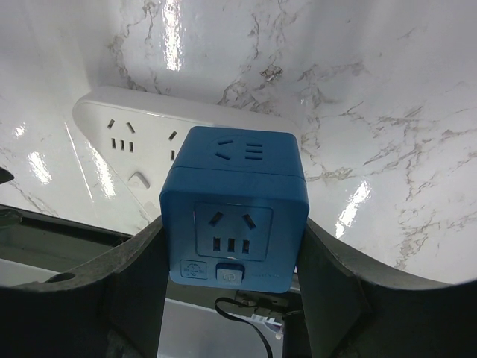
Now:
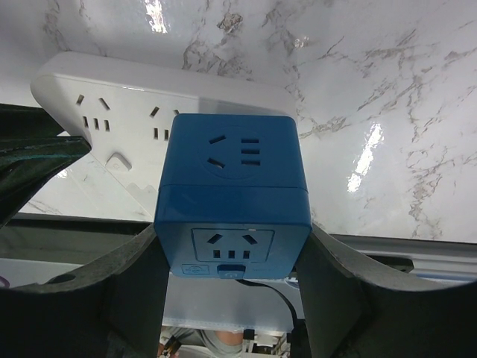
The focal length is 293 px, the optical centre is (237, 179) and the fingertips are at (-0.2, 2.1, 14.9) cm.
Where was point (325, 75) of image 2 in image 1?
[341, 130]
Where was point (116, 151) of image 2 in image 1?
[137, 170]
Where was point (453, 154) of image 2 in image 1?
[440, 218]
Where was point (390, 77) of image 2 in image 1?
[395, 141]
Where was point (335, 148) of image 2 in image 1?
[338, 195]
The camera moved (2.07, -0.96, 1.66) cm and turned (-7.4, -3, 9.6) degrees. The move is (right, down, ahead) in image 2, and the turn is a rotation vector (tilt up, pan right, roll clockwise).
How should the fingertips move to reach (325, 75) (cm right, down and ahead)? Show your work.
In image 1: (341, 130)
Lens distortion: small
Without the rotation = (341, 130) rotated by (7.4, 3, -9.6) degrees = (349, 70)
Parallax in x = 349 - 325 = 24 px
Pixels from centre = 349 - 237 = 112 px
Depth = (focal length * move right - pixels from centre * move ahead) / parallax = (293 * 2.07 - 112 * 1.66) / 24 = (606.51 - 185.92) / 24 = 420.59 / 24 = 17.5 cm
Right of the camera = (x - centre x) * depth / focal length = (325 - 237) * 17.5 / 293 = 5.3 cm
Down from the camera = (y - centre y) * depth / focal length = (75 - 179) * 17.5 / 293 = -6.2 cm
From the fingertips = (right, down, depth) - fingertips = (5.3, -6.2, 17.5) - (-0.2, 2.1, 14.9) = (5.5, -8.3, 2.6) cm
Is that point where the fingertips would close? no
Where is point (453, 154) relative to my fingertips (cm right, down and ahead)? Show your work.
In image 1: (440, 218)
Lens distortion: small
Without the rotation = (440, 218) rotated by (7.4, 3, -9.6) degrees = (464, 144)
Parallax in x = 464 - 453 = 11 px
Pixels from centre = 464 - 237 = 227 px
Depth = (focal length * move right - pixels from centre * move ahead) / parallax = (293 * 2.07 - 227 * 1.66) / 11 = (606.51 - 376.82) / 11 = 229.69 / 11 = 20.9 cm
Right of the camera ≈ 15.7 cm
Down from the camera ≈ -1.8 cm
From the fingertips = (right, down, depth) - fingertips = (15.7, -1.8, 20.9) - (-0.2, 2.1, 14.9) = (15.9, -3.9, 6.0) cm
Is that point where the fingertips would close? no
